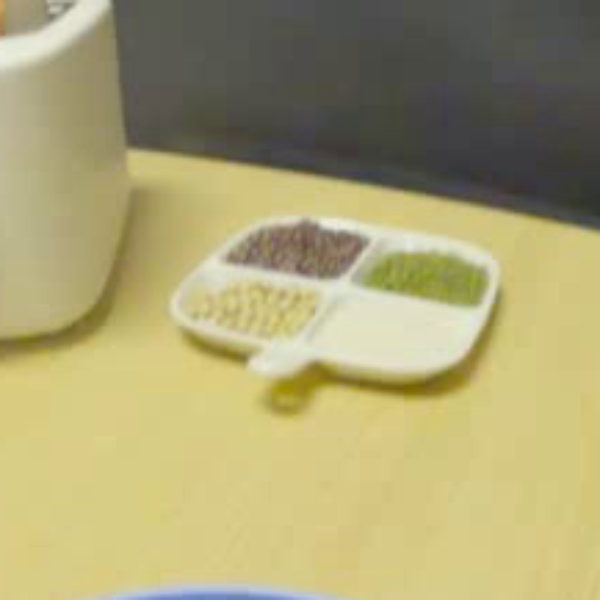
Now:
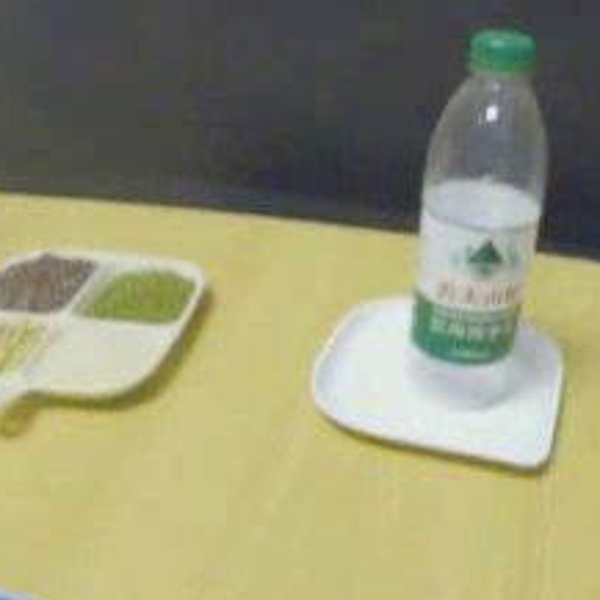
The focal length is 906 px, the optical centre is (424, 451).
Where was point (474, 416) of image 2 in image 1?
out of view
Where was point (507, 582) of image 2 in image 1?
out of view
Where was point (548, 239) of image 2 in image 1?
out of view
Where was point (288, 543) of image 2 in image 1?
out of view
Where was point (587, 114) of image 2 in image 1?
out of view
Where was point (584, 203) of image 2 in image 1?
out of view
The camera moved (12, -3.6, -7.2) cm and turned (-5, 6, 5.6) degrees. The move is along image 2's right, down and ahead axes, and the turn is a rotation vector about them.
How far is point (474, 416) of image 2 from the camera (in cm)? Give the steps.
In image 1: out of view, so can't triangulate
Estimated depth ≈ 50.0 cm
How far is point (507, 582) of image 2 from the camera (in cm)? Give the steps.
In image 1: out of view, so can't triangulate
Estimated depth ≈ 41.4 cm
